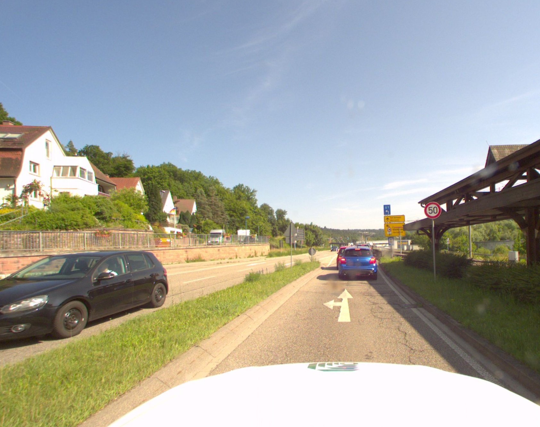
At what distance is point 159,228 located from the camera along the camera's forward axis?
150 ft

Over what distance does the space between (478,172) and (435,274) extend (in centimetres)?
450

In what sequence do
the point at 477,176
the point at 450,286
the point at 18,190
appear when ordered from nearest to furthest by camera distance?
1. the point at 450,286
2. the point at 477,176
3. the point at 18,190

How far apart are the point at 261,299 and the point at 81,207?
82.0 feet

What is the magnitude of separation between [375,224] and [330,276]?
44.9 feet

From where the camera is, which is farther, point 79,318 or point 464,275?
point 464,275

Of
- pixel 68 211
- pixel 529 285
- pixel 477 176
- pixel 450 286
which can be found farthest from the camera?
pixel 68 211

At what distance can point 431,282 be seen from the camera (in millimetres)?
9507

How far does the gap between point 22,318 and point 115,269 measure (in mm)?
2160

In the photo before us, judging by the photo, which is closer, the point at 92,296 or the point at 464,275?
the point at 92,296

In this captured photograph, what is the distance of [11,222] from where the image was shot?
2703 centimetres

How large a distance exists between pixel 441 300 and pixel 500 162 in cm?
723

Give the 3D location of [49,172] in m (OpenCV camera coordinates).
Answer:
(-21.62, -3.74, 36.82)

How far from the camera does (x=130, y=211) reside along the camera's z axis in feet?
114

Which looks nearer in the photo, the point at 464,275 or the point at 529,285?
the point at 529,285

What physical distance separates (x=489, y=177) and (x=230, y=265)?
1849cm

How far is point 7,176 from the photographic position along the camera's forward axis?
106ft

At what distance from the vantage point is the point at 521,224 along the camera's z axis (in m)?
9.40

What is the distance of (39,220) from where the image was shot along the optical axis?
83.5 feet

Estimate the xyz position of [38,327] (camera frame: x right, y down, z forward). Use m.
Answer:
(-3.59, 1.82, 5.59)

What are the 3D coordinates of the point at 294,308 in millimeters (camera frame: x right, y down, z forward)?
(627, 2238, 7265)

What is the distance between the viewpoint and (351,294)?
28.9 ft

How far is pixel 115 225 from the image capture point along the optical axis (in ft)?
104
